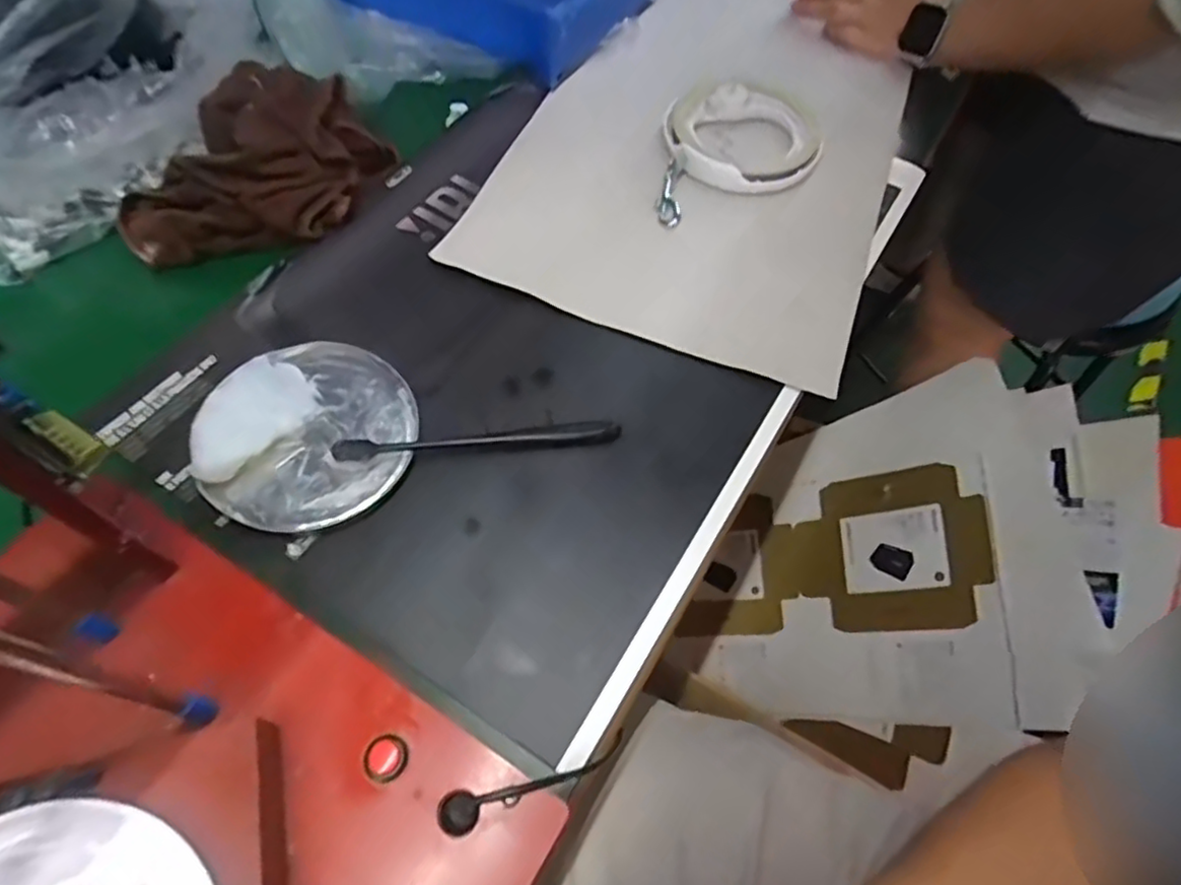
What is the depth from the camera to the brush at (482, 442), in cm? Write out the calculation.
Edges: (330, 453), (620, 431)
Actual size parallel to the image plane ≈ 18.2 cm
Size in the image = √((620 - 330)² + (453 - 431)²) = 291 px
Focal length ≈ 660 px
Depth = focal length · actual size / size in the image = 660 · 18.2 / 291 = 41.3 cm
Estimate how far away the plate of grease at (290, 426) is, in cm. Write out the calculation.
Edges: (189, 437), (418, 437)
Actual size parallel to the image plane ≈ 14.3 cm
Size in the image = 418 - 189 = 229 px
Depth = focal length · actual size / size in the image = 660 · 14.3 / 229 = 41.2 cm
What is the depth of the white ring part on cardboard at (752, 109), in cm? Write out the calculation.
Edges: (663, 137), (821, 137)
Actual size parallel to the image plane ≈ 13.6 cm
Size in the image = 821 - 663 = 158 px
Depth = focal length · actual size / size in the image = 660 · 13.6 / 158 = 56.8 cm
